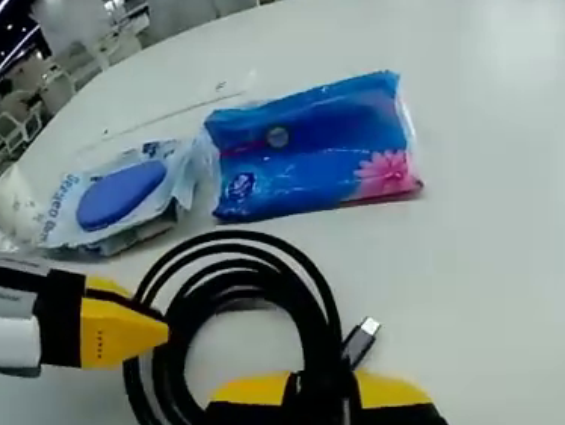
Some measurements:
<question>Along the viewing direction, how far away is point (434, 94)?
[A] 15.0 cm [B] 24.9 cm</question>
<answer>[B]</answer>
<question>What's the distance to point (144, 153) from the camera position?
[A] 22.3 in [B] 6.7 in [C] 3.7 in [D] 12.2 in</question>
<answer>[D]</answer>
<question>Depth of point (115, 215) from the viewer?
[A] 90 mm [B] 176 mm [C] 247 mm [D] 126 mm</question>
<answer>[C]</answer>
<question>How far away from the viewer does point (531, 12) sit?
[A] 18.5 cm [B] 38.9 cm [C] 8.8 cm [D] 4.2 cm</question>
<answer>[B]</answer>
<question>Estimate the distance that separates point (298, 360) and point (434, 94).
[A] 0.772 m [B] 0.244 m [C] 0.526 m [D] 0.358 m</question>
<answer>[B]</answer>
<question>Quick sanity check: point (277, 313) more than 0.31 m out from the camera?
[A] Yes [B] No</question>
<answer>[B]</answer>
